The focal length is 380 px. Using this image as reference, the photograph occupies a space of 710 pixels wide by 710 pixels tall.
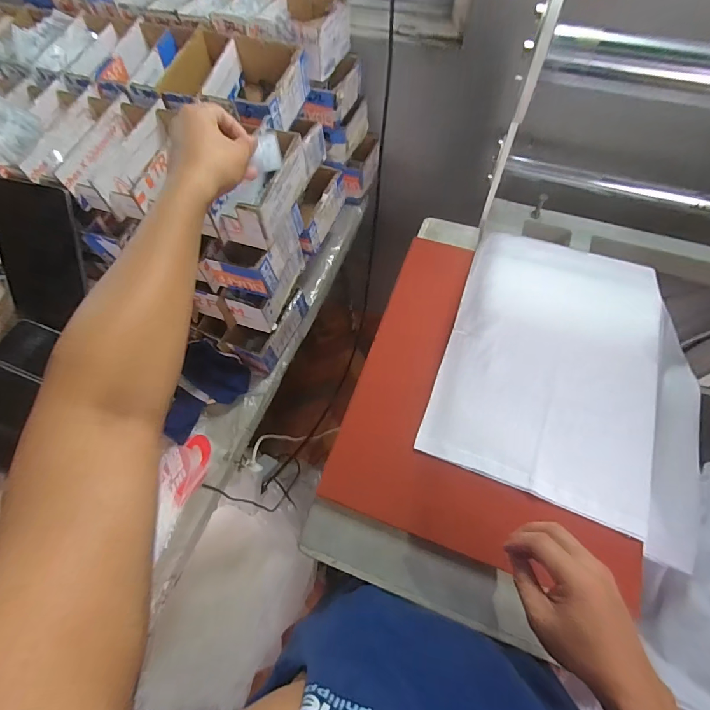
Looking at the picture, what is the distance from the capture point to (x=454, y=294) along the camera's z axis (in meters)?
0.62

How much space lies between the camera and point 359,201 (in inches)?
35.43

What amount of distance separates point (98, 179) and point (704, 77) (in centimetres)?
71.4

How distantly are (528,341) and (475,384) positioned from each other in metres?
0.12

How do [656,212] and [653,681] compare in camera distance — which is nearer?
[653,681]

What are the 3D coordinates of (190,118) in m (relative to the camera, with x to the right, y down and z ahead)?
(-0.159, -0.229, 0.373)

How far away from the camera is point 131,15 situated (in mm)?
690

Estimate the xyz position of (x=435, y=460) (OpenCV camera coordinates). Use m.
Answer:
(0.109, 0.142, 0.519)

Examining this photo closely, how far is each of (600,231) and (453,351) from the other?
531 millimetres

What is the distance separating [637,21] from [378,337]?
0.68m

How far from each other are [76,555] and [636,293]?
76.0cm

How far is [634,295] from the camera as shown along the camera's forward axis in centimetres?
62.1

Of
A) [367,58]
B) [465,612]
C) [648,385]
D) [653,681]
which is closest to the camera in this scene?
[653,681]

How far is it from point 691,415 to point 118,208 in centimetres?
92.3

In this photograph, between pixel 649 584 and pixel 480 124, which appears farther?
pixel 480 124

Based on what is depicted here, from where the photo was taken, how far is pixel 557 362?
0.58m

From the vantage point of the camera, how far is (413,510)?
493 mm

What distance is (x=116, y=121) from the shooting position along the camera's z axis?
0.60 metres

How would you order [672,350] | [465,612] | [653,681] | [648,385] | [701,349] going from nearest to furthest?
[653,681] → [465,612] → [648,385] → [672,350] → [701,349]

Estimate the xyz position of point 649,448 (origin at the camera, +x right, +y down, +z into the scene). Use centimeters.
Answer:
(39.3, 12.5, 51.4)

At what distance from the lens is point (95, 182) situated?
52.9 centimetres

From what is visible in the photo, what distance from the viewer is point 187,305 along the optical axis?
0.34m

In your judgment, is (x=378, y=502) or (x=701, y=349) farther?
(x=701, y=349)
